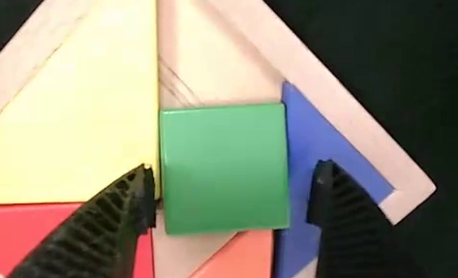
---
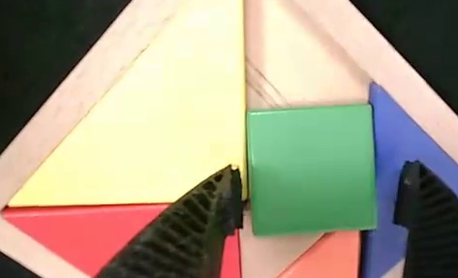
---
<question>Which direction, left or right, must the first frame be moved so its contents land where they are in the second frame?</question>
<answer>right</answer>
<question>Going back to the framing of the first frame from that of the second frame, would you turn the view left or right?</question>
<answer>right</answer>
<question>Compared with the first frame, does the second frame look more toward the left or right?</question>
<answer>left</answer>
